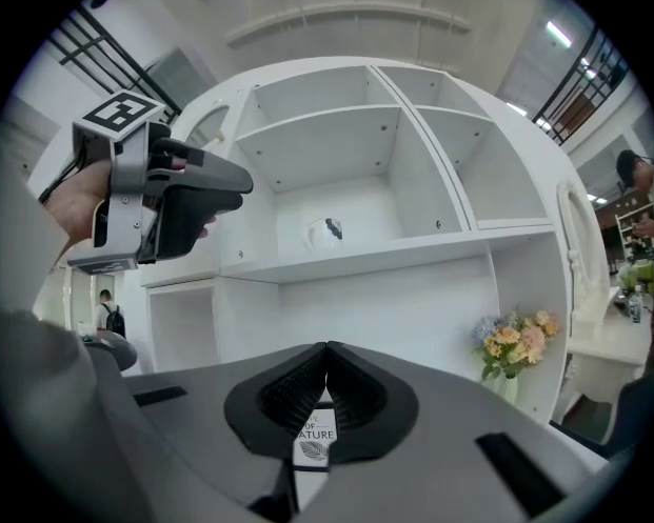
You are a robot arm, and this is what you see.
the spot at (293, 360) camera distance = 0.08m.
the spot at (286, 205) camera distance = 0.51m.
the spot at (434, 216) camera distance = 0.26m.
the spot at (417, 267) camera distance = 0.41m.
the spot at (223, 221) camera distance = 0.26m.
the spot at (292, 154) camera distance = 0.37m.
